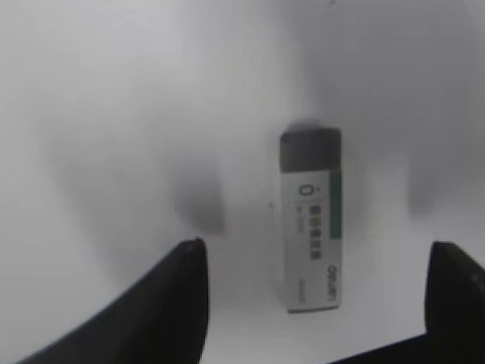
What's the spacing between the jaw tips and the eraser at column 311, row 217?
20 mm.
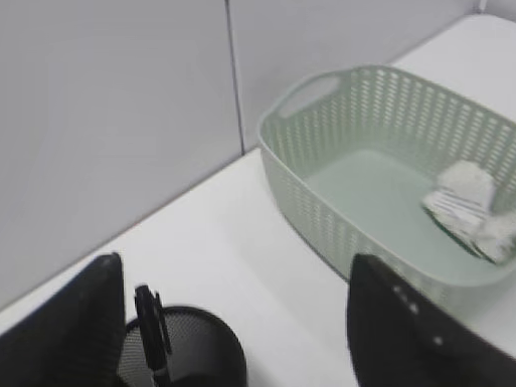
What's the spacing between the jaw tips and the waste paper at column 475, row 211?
335 mm.
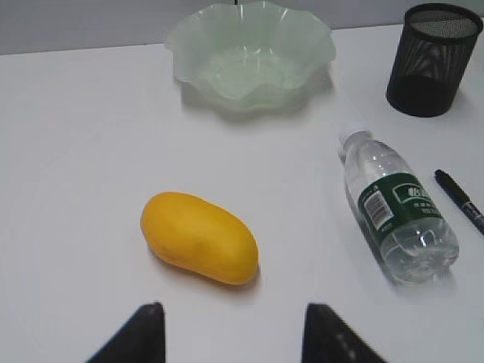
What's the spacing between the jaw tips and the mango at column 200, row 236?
272 mm.
